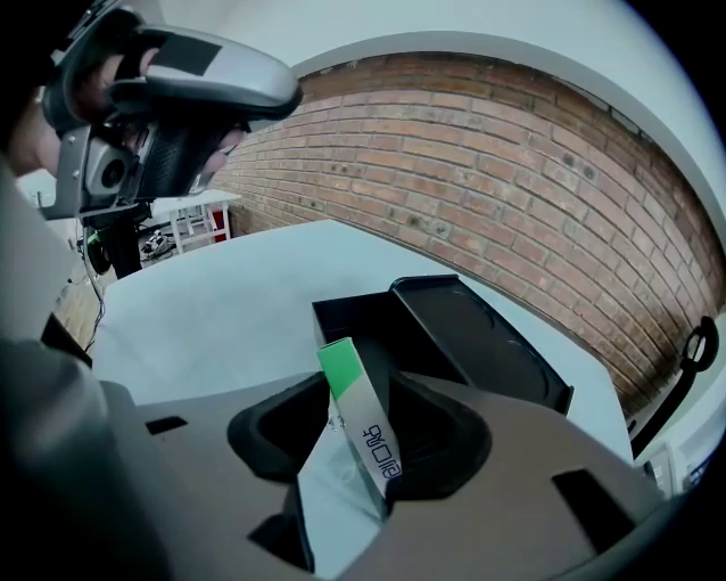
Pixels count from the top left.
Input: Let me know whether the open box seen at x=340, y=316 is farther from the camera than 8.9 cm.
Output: Yes
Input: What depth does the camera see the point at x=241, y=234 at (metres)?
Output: 1.40
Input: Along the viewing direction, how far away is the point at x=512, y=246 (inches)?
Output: 16
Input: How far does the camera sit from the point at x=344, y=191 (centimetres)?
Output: 65
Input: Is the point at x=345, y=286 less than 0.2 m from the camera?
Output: No
